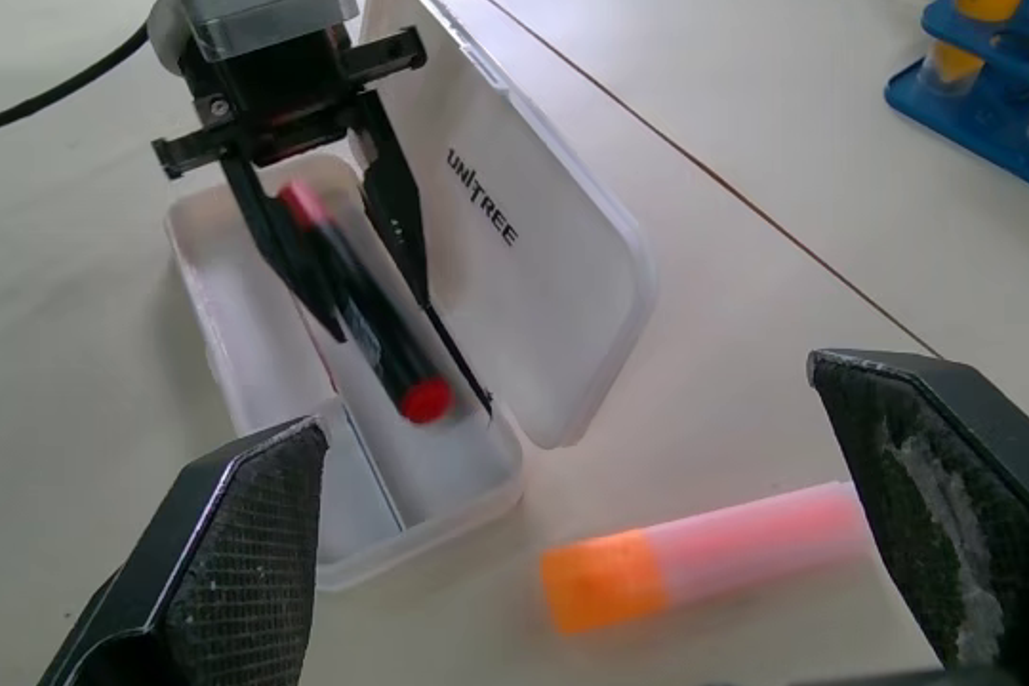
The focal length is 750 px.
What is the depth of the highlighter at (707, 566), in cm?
24.7
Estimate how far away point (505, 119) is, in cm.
25.2
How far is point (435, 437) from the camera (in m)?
0.282
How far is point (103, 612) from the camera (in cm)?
6.2
